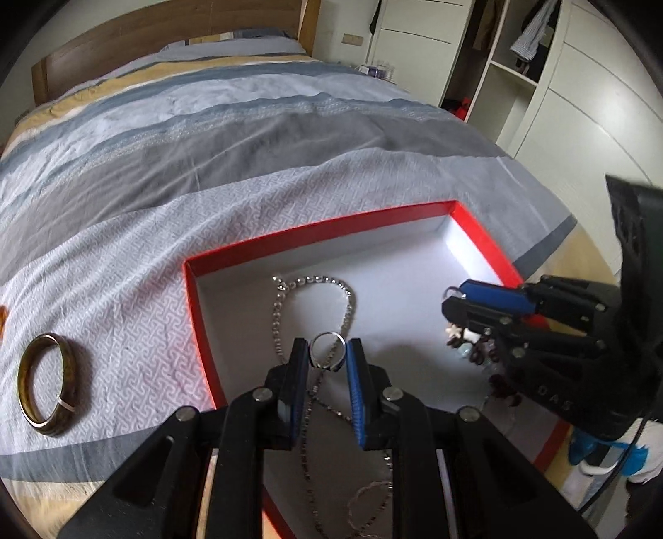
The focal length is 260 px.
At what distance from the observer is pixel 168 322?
0.129m

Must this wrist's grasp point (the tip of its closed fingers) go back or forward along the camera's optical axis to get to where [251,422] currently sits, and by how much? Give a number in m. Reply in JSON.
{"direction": "back", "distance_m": 0.066}

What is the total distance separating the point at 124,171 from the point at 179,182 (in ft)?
0.339

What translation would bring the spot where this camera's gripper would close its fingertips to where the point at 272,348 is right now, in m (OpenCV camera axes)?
(-0.030, 0.003, 0.003)

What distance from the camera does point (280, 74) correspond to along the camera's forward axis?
532mm

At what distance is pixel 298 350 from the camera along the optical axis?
4.26 inches

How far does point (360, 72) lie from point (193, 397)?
41.08 inches

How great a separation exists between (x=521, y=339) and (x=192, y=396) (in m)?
0.170

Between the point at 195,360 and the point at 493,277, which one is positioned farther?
the point at 493,277

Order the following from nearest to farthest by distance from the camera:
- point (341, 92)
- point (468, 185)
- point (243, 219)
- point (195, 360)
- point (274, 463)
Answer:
point (274, 463)
point (195, 360)
point (243, 219)
point (468, 185)
point (341, 92)

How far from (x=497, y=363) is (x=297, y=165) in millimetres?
242

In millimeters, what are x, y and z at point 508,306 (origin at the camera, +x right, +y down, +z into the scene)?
(123, 18, 141)

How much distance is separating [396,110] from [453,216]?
1.241ft

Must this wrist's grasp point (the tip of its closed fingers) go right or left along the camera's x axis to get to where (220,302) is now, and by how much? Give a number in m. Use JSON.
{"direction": "left", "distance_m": 0.063}

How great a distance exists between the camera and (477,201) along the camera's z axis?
0.256 m

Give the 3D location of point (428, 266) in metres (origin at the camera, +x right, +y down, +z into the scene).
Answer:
(0.077, -0.010, 0.185)

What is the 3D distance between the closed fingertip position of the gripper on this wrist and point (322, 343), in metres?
0.011

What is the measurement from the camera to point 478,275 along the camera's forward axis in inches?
7.30

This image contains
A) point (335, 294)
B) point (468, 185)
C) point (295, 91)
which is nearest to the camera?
point (335, 294)

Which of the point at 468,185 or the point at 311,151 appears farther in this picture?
the point at 468,185

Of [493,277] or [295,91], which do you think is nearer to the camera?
[493,277]

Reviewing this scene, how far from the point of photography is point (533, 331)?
0.313 feet

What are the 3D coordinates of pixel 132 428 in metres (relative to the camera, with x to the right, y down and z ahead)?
(-0.104, 0.080, 0.087)

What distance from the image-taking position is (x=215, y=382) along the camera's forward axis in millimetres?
95

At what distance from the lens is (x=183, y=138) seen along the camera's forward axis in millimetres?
256

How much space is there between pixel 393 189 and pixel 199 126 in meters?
0.282

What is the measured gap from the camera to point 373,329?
0.495ft
